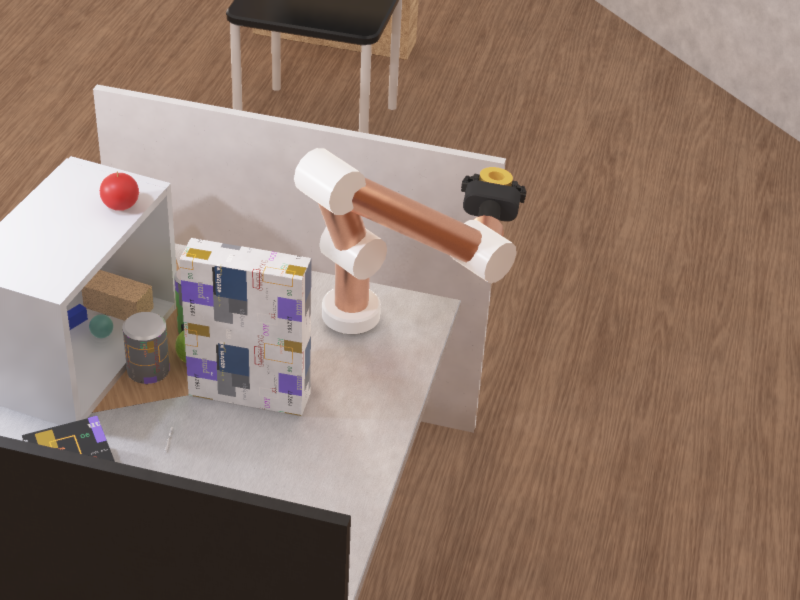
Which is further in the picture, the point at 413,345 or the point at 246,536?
the point at 413,345

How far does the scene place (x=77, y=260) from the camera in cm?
227.4

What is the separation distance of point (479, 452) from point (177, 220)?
2.881 ft

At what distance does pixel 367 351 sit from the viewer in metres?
2.55

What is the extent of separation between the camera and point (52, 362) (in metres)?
2.28

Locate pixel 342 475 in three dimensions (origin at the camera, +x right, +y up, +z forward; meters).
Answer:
(-0.095, -0.288, 2.312)

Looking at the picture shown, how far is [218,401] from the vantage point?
7.981 feet

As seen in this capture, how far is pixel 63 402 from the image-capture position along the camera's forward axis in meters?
2.33

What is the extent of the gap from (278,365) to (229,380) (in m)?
0.10

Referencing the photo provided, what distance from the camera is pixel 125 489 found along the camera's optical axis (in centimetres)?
194.1

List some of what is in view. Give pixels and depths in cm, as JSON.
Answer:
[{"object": "can", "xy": [146, 347], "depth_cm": 239.7}, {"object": "box", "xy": [247, 325], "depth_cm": 230.7}]

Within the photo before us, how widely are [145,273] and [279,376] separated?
38.8cm

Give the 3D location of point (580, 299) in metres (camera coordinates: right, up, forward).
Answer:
(0.480, 0.001, 3.738)

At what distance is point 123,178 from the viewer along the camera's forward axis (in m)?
2.35

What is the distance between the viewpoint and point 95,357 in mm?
2480

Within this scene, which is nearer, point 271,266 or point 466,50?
point 271,266

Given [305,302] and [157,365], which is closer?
[305,302]

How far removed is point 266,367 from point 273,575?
1.551ft
